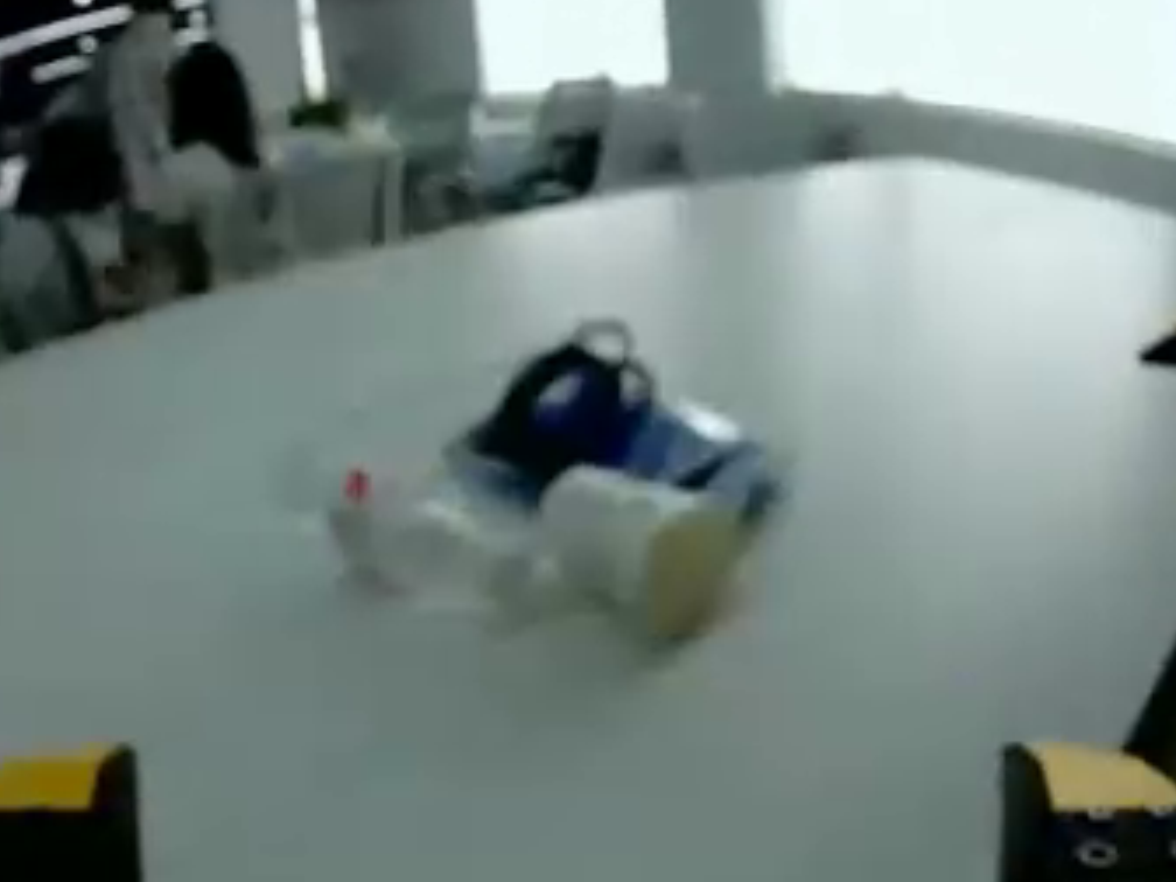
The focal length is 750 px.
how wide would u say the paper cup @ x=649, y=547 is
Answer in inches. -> 2.4 in
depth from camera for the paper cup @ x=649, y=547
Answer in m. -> 0.322 m
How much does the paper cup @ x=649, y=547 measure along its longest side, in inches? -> 4.0 in
